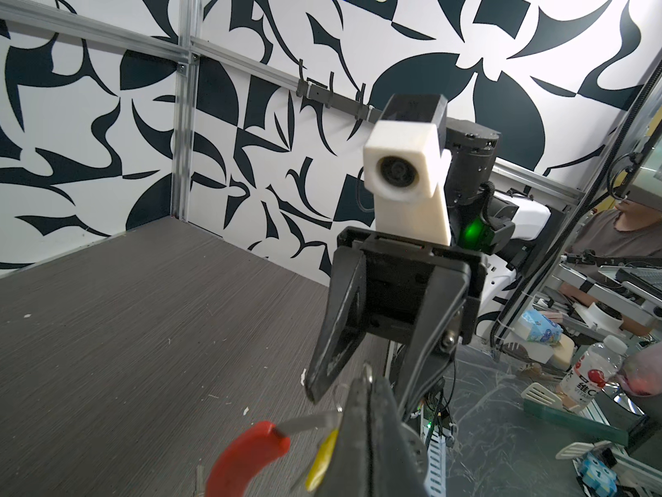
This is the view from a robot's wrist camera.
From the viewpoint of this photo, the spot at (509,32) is 519 millimeters away.
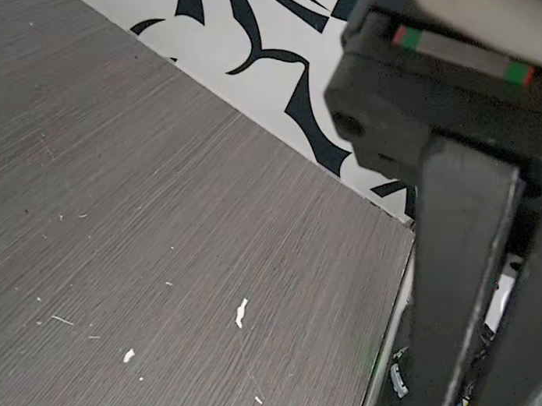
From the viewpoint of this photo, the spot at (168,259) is 568 millimeters away.
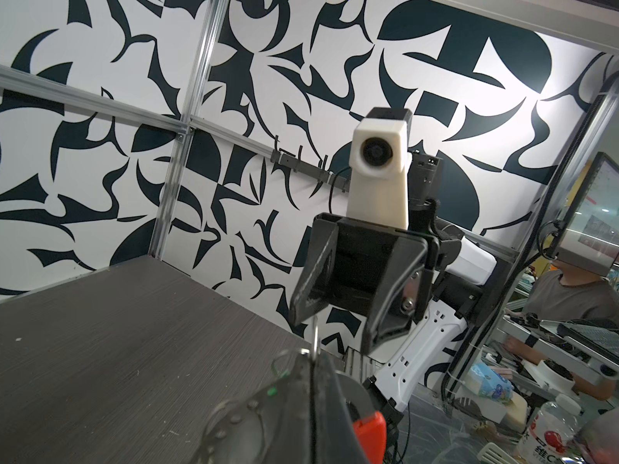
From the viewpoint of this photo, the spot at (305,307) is 160 millimeters away.
